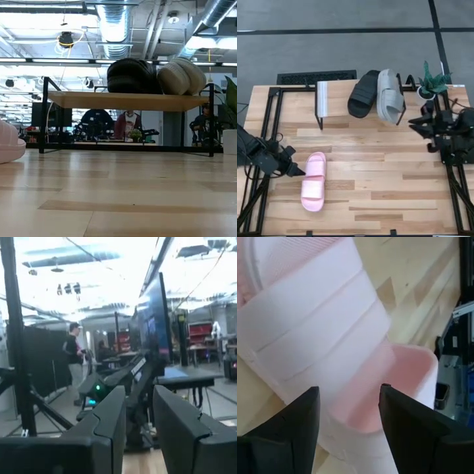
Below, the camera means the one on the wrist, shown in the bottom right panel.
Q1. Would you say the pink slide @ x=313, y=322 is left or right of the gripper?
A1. left

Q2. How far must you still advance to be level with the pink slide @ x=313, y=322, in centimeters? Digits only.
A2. 2.3

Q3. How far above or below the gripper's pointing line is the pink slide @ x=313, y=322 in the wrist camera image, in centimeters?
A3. 3.3 up

